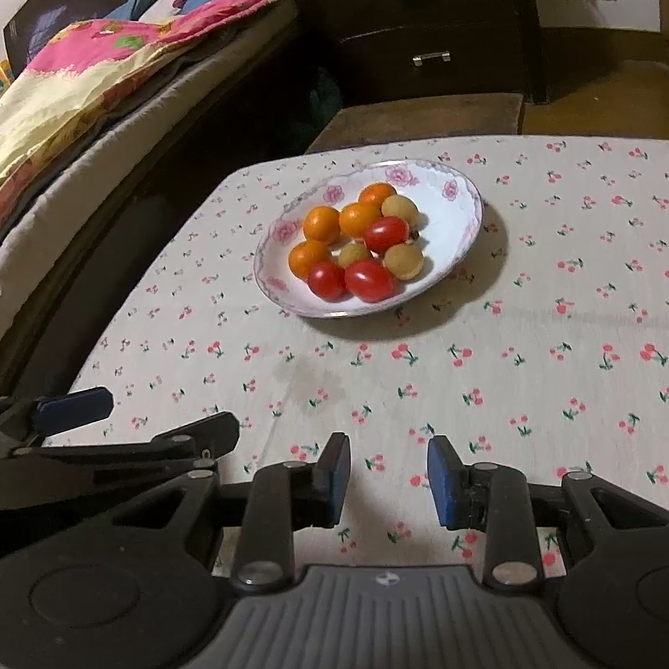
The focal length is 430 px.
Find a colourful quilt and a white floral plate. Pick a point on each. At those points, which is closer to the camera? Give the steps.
Colourful quilt: at (93, 62), depth ≈ 56.9 cm
White floral plate: at (448, 201), depth ≈ 34.6 cm
Comparison: 34.6 < 56.9
Closer to the camera: white floral plate
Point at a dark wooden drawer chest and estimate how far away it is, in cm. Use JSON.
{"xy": [423, 18], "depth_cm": 82.6}
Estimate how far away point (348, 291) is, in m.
0.322
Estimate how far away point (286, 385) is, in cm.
30.2
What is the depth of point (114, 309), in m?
0.454
